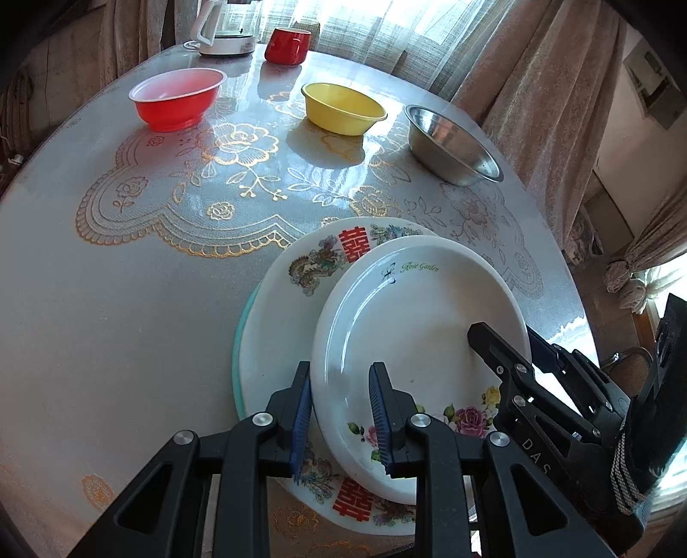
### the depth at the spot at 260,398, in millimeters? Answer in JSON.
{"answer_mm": 104}

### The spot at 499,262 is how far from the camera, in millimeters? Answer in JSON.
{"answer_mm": 286}

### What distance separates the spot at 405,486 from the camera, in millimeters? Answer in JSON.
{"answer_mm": 98}

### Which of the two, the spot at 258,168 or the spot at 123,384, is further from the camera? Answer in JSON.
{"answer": "spot at 258,168"}

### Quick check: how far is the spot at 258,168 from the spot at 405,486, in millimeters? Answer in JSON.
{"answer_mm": 263}

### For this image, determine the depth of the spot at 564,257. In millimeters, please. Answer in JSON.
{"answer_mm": 1506}

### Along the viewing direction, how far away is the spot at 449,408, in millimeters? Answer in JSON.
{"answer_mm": 145}

